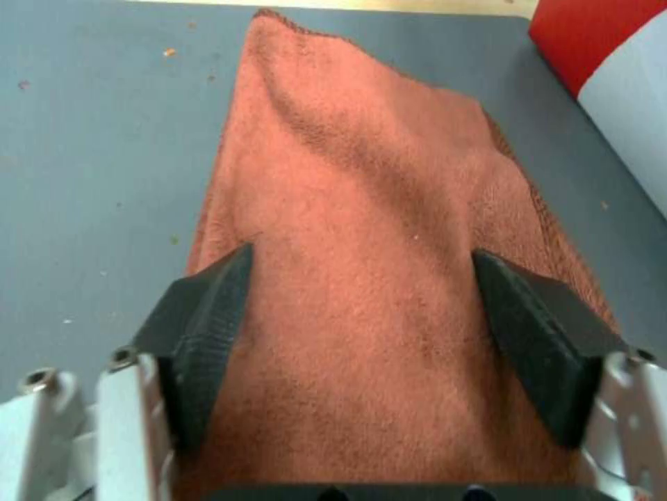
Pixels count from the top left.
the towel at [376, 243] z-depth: 0.140 metres
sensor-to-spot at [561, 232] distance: 0.148 metres
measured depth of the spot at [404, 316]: 0.127 metres
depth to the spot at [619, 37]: 0.174 metres
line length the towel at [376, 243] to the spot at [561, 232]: 0.083 metres
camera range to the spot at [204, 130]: 0.167 metres
